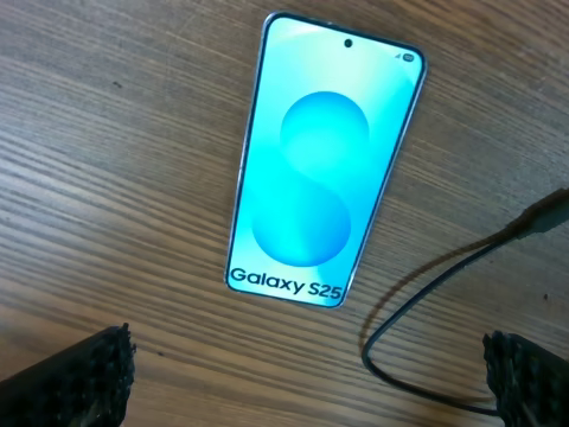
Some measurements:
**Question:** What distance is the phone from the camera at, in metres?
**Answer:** 0.167 metres

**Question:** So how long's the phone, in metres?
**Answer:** 0.144 metres

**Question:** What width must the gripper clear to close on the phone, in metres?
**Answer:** 0.071 metres

